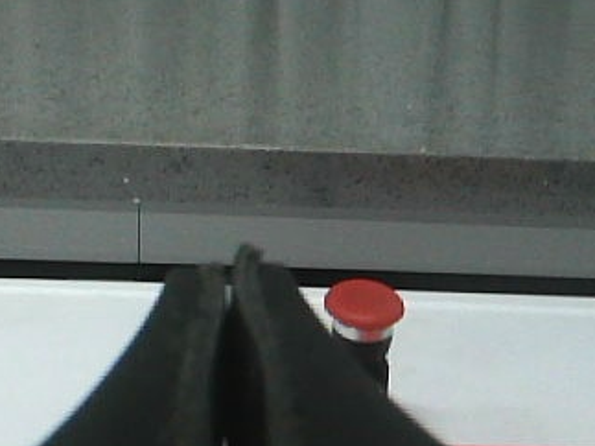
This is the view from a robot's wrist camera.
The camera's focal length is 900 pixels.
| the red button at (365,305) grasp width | 4 cm |
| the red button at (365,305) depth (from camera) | 43 cm |
